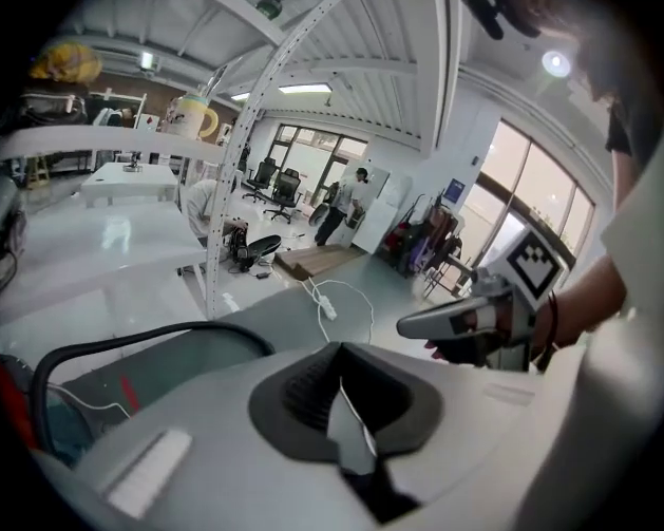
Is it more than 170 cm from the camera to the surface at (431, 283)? Yes
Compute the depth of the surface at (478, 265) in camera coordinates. Maybe 274 cm.
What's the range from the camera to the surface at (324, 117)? It's roughly 328 cm from the lens.
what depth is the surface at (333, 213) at It's roughly 266 cm from the lens.
